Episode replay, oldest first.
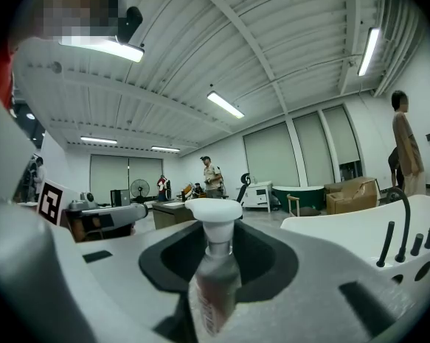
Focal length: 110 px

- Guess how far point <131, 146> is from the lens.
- about 4.38 m
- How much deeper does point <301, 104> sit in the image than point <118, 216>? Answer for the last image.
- about 2.18 m
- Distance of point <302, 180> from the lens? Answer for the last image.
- about 2.65 m
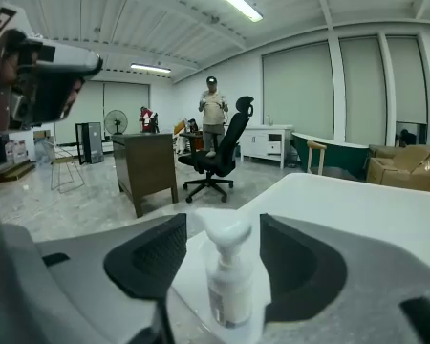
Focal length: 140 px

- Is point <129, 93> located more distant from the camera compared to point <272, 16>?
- yes
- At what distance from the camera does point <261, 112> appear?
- about 3.18 m
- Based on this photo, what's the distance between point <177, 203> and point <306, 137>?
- about 2.27 m
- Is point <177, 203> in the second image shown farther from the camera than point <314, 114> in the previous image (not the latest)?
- no
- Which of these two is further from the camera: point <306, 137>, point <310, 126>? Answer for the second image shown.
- point <310, 126>
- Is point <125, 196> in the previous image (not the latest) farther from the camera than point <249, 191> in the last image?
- yes
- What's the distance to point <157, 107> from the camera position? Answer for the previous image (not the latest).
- about 2.35 m
